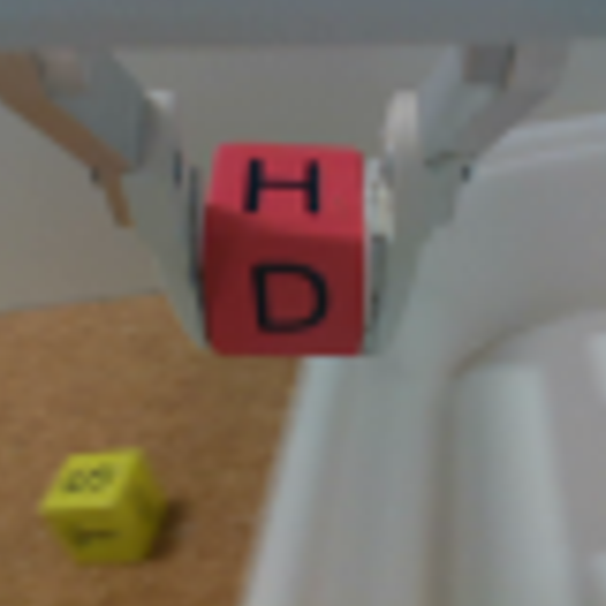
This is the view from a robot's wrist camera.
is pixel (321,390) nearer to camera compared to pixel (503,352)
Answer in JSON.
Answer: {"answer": true}
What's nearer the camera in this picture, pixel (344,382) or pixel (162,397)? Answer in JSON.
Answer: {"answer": "pixel (344,382)"}
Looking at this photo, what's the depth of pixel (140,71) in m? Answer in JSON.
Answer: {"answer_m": 0.485}
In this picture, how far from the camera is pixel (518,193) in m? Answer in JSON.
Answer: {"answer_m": 0.370}
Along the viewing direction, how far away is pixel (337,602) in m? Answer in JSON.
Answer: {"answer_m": 0.217}
